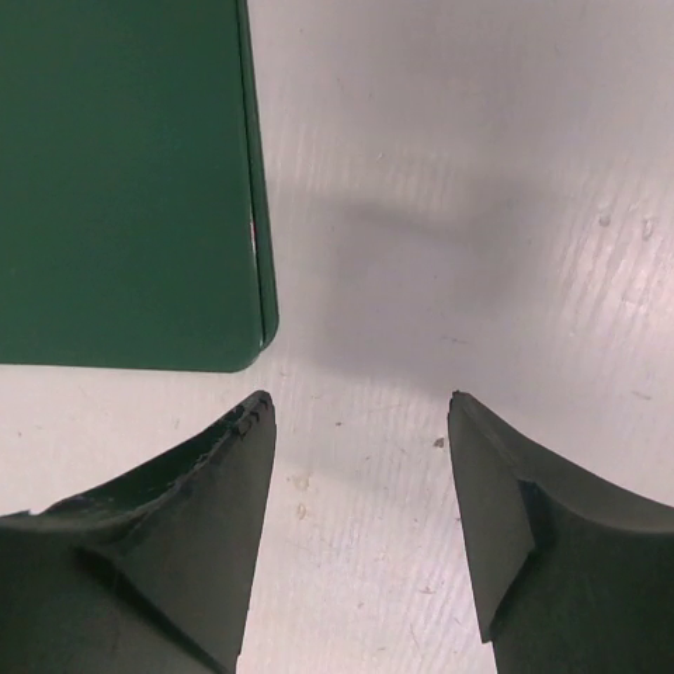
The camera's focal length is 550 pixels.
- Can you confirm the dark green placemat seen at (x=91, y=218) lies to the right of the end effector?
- No
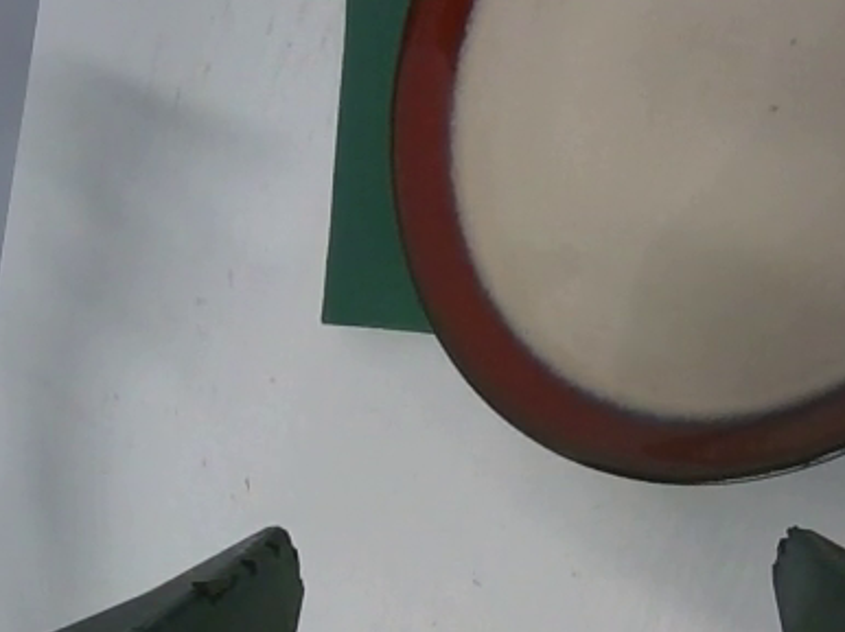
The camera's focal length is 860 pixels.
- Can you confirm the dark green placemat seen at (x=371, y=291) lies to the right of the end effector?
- No
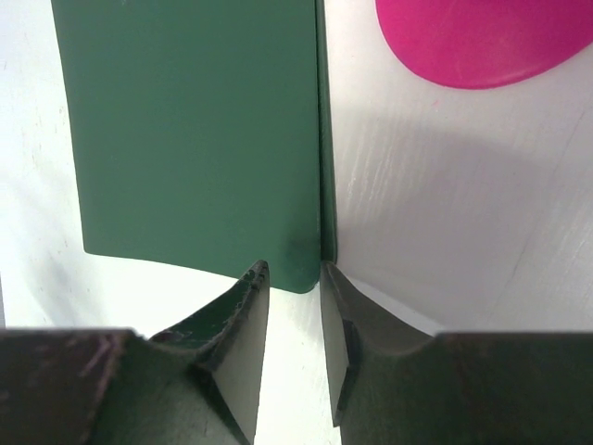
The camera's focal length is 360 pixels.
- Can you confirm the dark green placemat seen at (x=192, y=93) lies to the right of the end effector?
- No
